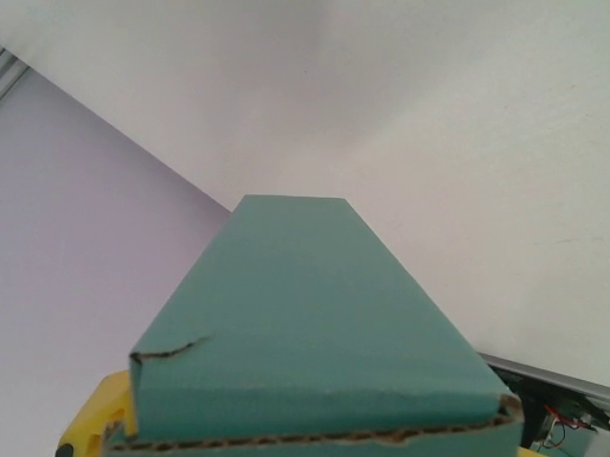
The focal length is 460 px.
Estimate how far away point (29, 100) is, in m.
0.665
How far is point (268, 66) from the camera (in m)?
0.254
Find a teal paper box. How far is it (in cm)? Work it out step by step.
Position in the image: (321, 419)
Endpoints: (132, 377), (496, 377)
Size in pixels = 496 - 132 = 364 px
Physical size ≈ 3.9 cm
Depth = focal length × physical size / size in pixels = 460 × 3.9 / 364 = 4.9 cm
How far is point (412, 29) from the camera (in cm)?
16.8
